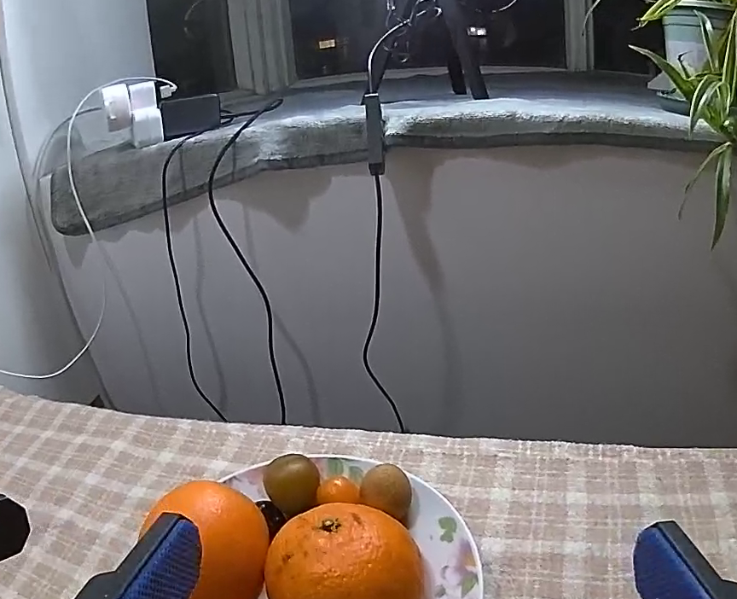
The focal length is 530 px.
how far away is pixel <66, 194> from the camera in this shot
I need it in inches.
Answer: 21.2
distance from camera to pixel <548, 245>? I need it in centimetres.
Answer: 44.6
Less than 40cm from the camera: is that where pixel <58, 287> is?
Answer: Nope
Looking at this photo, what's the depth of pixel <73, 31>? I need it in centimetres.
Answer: 58.4
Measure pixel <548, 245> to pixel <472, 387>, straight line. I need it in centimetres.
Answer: 17.4
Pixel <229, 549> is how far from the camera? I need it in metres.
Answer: 0.206
